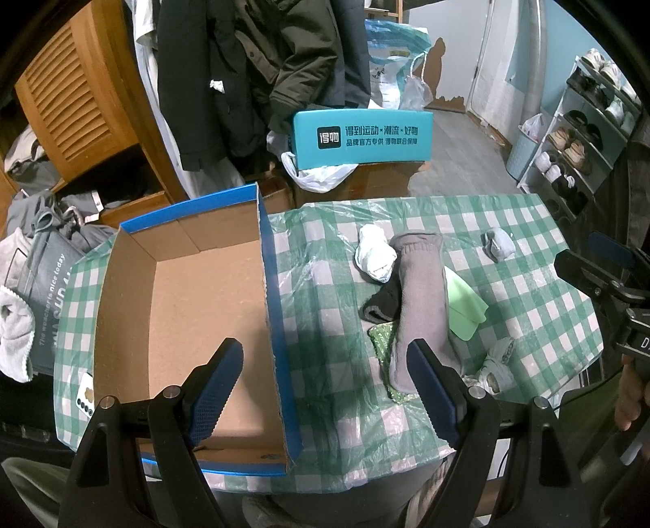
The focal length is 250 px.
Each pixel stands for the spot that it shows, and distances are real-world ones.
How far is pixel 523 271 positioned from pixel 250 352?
48.1 cm

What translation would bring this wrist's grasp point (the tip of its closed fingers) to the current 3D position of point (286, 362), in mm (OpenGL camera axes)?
(-41, -62, -129)

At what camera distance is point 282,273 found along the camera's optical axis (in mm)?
349

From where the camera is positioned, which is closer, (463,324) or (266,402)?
(266,402)

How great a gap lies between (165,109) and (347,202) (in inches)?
18.65

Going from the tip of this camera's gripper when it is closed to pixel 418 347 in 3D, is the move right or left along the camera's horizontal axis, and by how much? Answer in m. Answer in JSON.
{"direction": "right", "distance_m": 0.040}

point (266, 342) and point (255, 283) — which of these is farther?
point (255, 283)

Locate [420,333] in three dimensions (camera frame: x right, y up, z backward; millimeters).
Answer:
(105, -64, -249)

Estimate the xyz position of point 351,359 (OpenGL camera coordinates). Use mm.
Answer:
(33, -102, -284)

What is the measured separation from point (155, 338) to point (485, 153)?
1.700 meters

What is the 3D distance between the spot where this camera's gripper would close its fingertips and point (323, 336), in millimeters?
169

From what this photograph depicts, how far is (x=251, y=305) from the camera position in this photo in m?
0.330

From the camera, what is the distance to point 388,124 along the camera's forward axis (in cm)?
48.4

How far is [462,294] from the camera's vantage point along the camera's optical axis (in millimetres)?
338

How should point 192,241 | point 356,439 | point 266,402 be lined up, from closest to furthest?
1. point 356,439
2. point 266,402
3. point 192,241

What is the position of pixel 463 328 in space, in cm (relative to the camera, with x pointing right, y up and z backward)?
(20.3, -8.0, -31.4)

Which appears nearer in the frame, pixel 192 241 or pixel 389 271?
pixel 389 271

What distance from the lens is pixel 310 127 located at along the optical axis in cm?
46.4

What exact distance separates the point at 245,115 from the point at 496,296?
0.623 metres

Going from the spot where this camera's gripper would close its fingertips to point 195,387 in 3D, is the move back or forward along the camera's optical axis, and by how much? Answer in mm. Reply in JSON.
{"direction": "back", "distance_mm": 61}

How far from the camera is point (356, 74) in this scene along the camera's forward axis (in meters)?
0.412

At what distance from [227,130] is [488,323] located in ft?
2.162

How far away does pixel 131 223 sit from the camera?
0.273 m

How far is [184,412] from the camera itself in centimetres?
6.0

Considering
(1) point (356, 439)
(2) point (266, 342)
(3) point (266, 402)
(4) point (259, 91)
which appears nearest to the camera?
(1) point (356, 439)

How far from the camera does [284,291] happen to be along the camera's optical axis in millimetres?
335

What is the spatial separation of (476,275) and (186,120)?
663 mm
